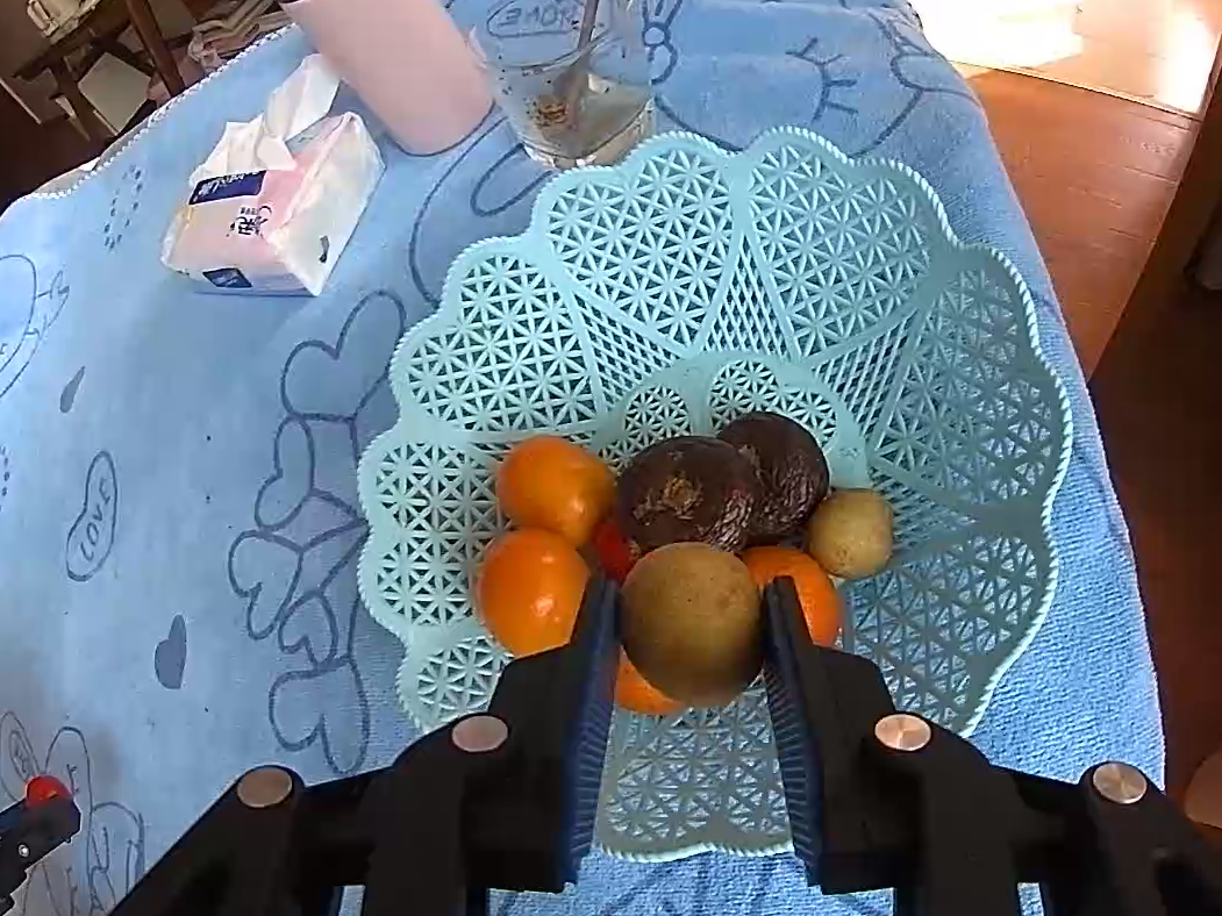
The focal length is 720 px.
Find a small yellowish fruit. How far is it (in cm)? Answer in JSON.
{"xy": [851, 531], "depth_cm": 18.7}
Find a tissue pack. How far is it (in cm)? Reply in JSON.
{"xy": [272, 219], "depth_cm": 29.4}
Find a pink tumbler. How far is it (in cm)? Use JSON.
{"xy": [367, 7], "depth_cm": 26.0}
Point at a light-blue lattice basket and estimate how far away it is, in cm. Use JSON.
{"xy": [784, 288], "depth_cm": 23.4}
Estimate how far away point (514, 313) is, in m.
0.249
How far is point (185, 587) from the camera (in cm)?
28.2
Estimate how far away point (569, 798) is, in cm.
6.9
